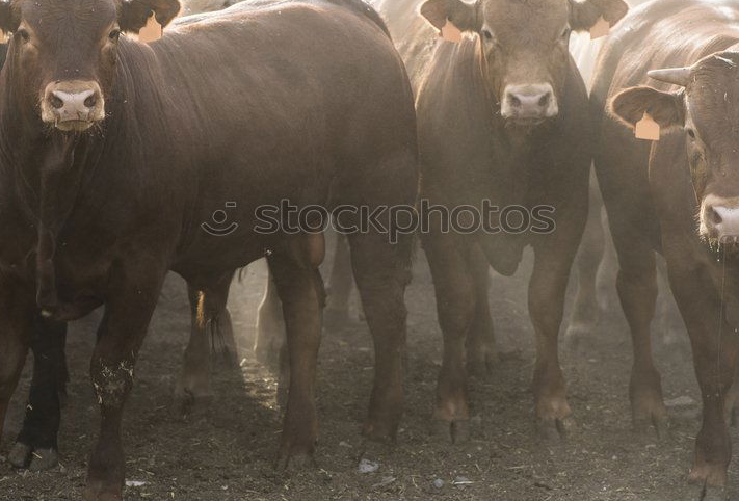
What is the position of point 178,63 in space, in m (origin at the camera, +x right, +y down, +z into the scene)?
(-0.80, -0.78, 9.81)

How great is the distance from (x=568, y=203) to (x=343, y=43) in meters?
1.40

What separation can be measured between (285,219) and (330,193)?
56 cm

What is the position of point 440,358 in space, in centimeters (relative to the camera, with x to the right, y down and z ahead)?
(41, 63, 1370)

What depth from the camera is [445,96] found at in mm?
12091

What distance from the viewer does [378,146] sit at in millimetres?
11284

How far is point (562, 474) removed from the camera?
10572 mm

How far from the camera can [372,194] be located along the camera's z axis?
1133 cm

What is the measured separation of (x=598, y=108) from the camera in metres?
12.6

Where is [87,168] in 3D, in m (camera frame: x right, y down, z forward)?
(-1.04, -0.30, 8.73)

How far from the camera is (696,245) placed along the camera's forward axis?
10167 millimetres

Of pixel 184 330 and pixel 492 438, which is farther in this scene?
pixel 184 330

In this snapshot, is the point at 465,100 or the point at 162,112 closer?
the point at 162,112

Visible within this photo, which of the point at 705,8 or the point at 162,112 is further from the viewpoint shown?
the point at 705,8

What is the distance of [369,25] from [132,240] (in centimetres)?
323

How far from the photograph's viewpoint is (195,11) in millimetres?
14924

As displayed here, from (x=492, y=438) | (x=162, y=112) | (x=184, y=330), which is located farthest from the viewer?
(x=184, y=330)

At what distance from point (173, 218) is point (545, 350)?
3042 millimetres

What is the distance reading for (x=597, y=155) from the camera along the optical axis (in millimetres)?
12147

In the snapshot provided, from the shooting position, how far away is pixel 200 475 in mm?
10242

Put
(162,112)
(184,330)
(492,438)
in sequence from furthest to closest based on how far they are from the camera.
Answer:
(184,330), (492,438), (162,112)

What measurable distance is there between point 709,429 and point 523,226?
1947 mm

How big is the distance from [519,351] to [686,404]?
1.86 meters
